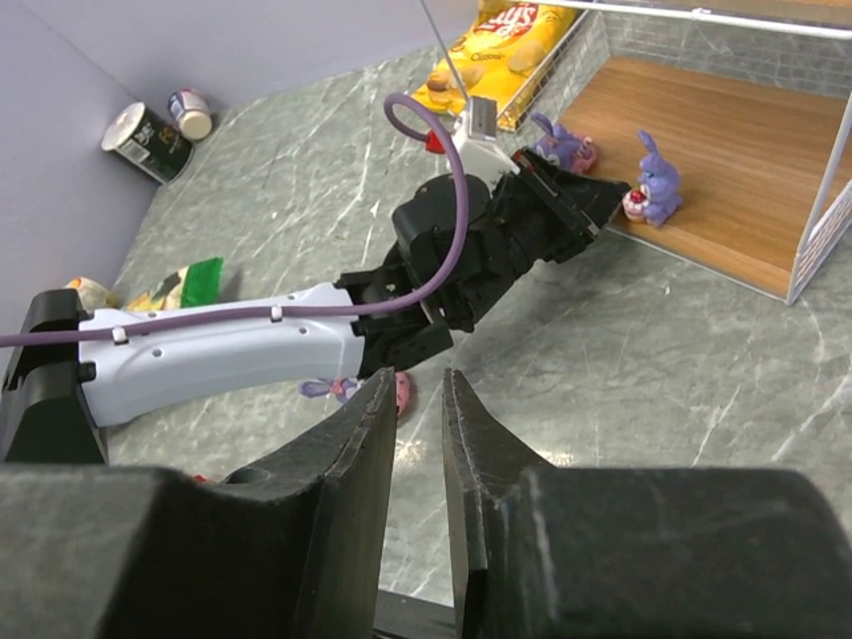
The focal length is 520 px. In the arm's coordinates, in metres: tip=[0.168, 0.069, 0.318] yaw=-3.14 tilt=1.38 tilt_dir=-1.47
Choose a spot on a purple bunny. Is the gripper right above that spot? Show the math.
Purple bunny: at (660, 179)
Going straight down, the gripper lands at: (612, 514)
Error right in the image ≈ 0.086 m
Error up in the image ≈ 0.252 m
Image right, in the arm's axes = (cos(yaw), sin(yaw)) = (cos(-3.14), sin(-3.14)) = (-1.000, -0.002)
Image up, in the arm's axes = (-sin(yaw), cos(yaw)) = (0.002, -1.000)
Move = error right × image right + error up × image up = 0.086 × (-1.000, -0.002) + 0.252 × (0.002, -1.000) = (-0.085, -0.252) m
Goal = tip + move = (0.168, 0.069) + (-0.085, -0.252) = (0.083, -0.183) m
Distance to move = √((-0.085)² + (-0.252)²) = 0.266 m
Lined up (within 0.02 m)? 0.266 ≥ 0.02, so no
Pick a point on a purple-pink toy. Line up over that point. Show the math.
Purple-pink toy: at (561, 147)
Going straight down, the gripper lands at: (612, 514)
Error right in the image ≈ 0.010 m, ignoring height (the point only appears left of the landing spot because of the viewpoint)
Error up in the image ≈ 0.320 m
Image right, in the arm's axes = (cos(yaw), sin(yaw)) = (cos(-3.14), sin(-3.14)) = (-1.000, -0.002)
Image up, in the arm's axes = (-sin(yaw), cos(yaw)) = (0.002, -1.000)
Move = error right × image right + error up × image up = 0.010 × (-1.000, -0.002) + 0.320 × (0.002, -1.000) = (-0.009, -0.320) m
Goal = tip + move = (0.168, 0.069) + (-0.009, -0.320) = (0.159, -0.251) m
Distance to move = √((-0.009)² + (-0.320)²) = 0.320 m
Already lined up (within 0.02 m)? 0.320 ≥ 0.02, so no
